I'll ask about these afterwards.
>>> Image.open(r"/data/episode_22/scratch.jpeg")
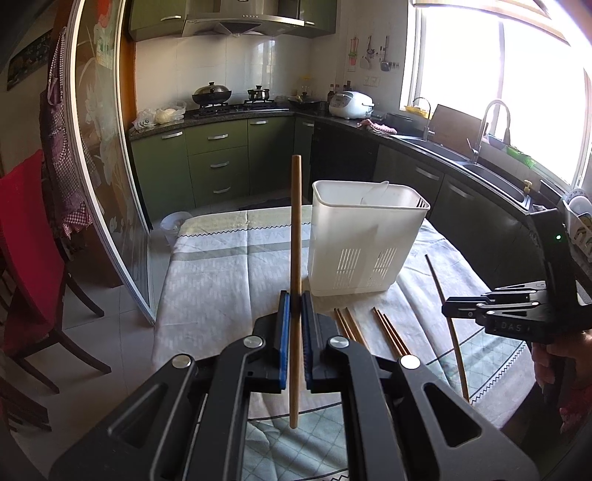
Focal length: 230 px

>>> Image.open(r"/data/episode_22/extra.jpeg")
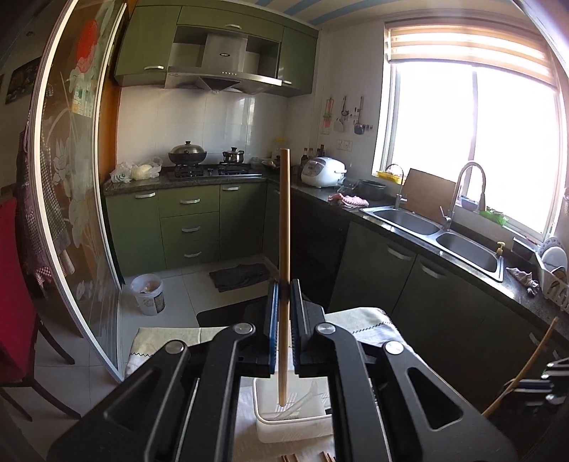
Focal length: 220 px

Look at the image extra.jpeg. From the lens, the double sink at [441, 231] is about 3.1 ft away.
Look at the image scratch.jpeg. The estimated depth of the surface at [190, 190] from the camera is 5.3 ft.
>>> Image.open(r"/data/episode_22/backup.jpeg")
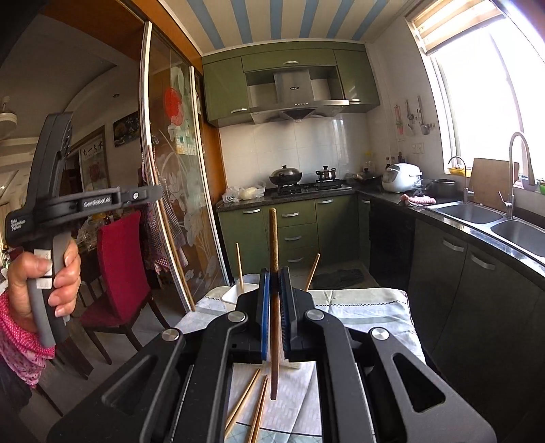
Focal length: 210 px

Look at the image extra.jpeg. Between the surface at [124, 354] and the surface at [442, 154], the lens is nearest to the surface at [124, 354].
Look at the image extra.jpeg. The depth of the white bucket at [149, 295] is 3.9 ft.
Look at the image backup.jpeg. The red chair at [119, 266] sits 3.1 ft from the camera.
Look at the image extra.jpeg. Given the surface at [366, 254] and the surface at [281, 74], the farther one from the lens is the surface at [281, 74].
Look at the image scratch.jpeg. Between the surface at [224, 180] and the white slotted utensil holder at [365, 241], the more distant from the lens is the surface at [224, 180].
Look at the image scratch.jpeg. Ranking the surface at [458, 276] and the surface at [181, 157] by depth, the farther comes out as the surface at [181, 157].
